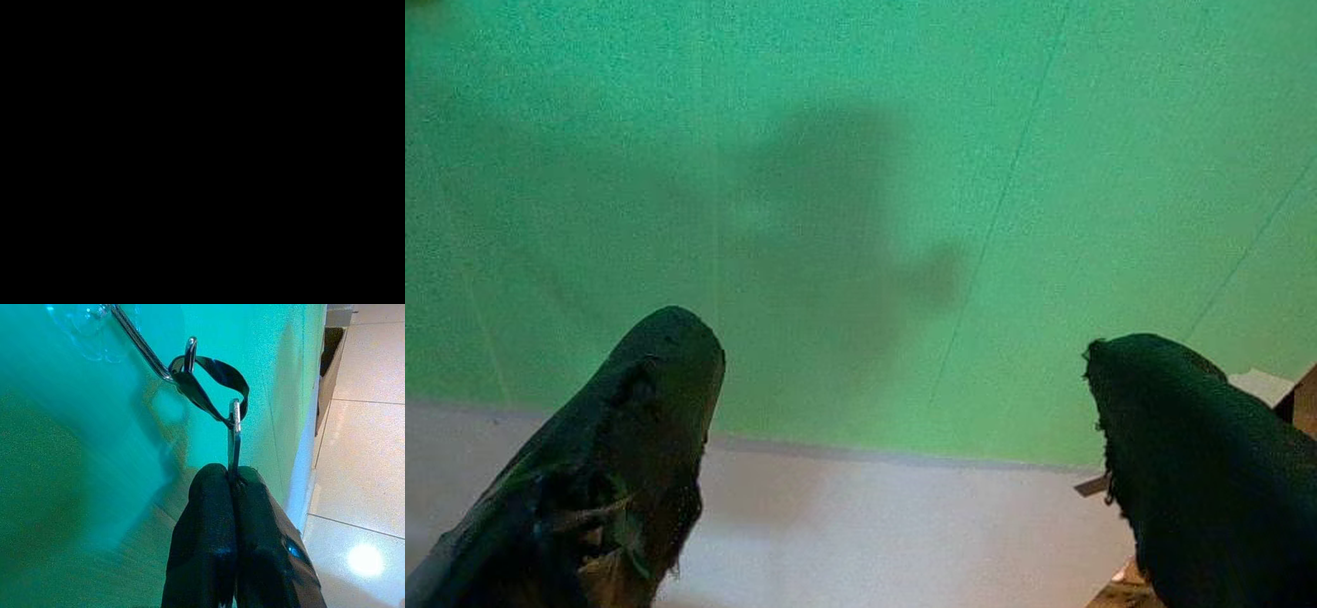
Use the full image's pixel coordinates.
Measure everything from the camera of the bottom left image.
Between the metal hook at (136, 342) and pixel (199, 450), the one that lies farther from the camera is pixel (199, 450).
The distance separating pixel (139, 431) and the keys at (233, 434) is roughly 0.031 meters.
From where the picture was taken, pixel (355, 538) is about 0.817 meters away.
